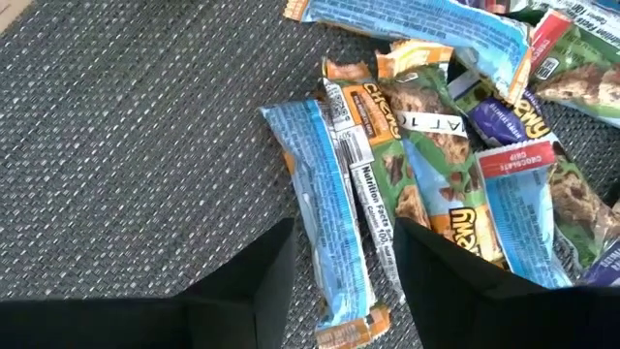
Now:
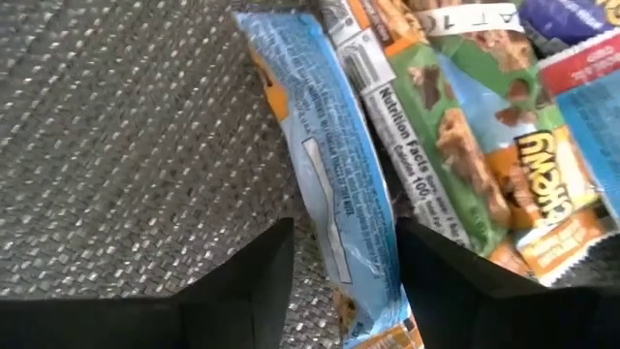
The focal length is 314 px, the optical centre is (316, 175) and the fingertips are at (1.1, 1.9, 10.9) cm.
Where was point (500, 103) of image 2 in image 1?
[443, 183]
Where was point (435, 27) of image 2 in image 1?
[405, 123]
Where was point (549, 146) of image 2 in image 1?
[471, 218]
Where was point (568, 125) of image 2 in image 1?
[489, 203]
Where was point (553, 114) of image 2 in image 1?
[477, 197]
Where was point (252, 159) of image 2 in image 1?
[266, 199]
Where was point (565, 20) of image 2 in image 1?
[499, 127]
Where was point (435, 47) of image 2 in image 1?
[404, 136]
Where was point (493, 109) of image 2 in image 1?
[438, 186]
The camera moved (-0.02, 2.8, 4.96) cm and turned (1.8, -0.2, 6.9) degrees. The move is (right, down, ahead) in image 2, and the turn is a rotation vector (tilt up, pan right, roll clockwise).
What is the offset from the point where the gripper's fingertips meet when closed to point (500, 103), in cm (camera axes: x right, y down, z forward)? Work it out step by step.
Match in image 1: (443, 183)
Lens distortion: small
Corrected for the turn = (443, 183) rotated by (-1.8, 0.2, -6.9) degrees = (445, 177)
Disparity in y = 177 - 103 = 74 px
Pixels from centre = 177 - 175 = 2 px
Depth = (focal length * move down - pixels from centre * move ahead) / disparity = (314 * 2.8 - 2 * 4.96) / 74 = (879.2 - 9.92) / 74 = 869.28 / 74 = 11.7 cm
Right of the camera = (x - centre x) * depth / focal length = (500 - 316) * 11.7 / 314 = 6.9 cm
Down from the camera = (y - centre y) * depth / focal length = (103 - 175) * 11.7 / 314 = -2.7 cm
From the fingertips = (right, down, depth) - fingertips = (6.9, -2.7, 11.7) - (1.1, 1.9, 10.9) = (5.8, -4.6, 0.8) cm
Between the fingers? no
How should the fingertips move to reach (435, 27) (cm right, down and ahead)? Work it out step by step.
Match in image 1: (405, 123)
Lens distortion: small
Corrected for the turn = (405, 123) rotated by (-1.8, 0.2, -6.9) degrees = (399, 123)
Disparity in y = 123 - 27 = 96 px
Pixels from centre = 123 - 175 = -52 px
Depth = (focal length * move down - pixels from centre * move ahead) / disparity = (314 * 2.8 - (-52) * 4.96) / 96 = (879.2 - (-257.92)) / 96 = 1137.12 / 96 = 11.8 cm
Right of the camera = (x - centre x) * depth / focal length = (435 - 316) * 11.8 / 314 = 4.5 cm
Down from the camera = (y - centre y) * depth / focal length = (27 - 175) * 11.8 / 314 = -5.6 cm
From the fingertips = (right, down, depth) - fingertips = (4.5, -5.6, 11.8) - (1.1, 1.9, 10.9) = (3.4, -7.5, 0.9) cm
Between the fingers? no
